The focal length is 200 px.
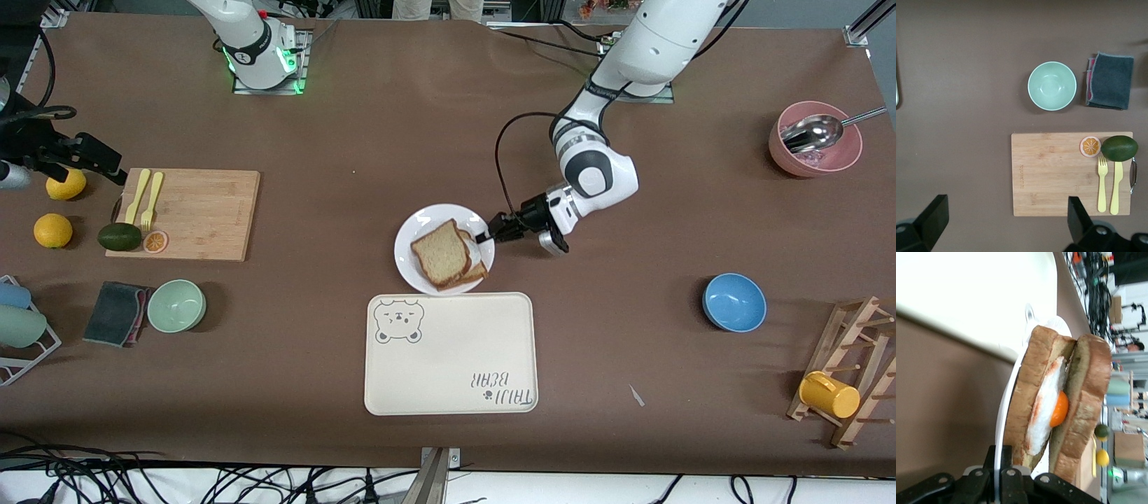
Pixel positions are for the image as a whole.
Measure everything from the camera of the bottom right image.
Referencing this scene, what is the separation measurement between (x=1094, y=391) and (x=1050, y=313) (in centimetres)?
31.1

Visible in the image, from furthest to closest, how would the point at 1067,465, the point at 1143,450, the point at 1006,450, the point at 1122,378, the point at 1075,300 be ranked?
the point at 1143,450, the point at 1122,378, the point at 1075,300, the point at 1067,465, the point at 1006,450

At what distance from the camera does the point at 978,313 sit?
0.222 m

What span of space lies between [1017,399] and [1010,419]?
0.67 inches

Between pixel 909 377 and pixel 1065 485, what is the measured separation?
130 mm

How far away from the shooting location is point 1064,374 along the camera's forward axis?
0.180 metres

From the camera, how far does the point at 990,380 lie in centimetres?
24.4

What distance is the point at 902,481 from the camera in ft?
0.468

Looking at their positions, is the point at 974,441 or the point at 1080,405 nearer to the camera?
the point at 1080,405

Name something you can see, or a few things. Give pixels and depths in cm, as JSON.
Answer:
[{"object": "fried egg", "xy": [1059, 409], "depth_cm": 17.1}, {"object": "plate", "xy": [1002, 409], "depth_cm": 14.7}]

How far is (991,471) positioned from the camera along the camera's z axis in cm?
12.5

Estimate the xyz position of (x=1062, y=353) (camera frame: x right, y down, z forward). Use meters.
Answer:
(0.035, -0.021, 0.180)

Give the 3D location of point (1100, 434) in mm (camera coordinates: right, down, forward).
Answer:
(342, 243, 892)

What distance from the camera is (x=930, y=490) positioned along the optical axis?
9.8cm

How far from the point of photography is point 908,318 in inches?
5.85

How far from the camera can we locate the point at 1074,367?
7.06 inches

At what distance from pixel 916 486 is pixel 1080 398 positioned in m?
0.123

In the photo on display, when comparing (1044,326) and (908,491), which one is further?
(1044,326)
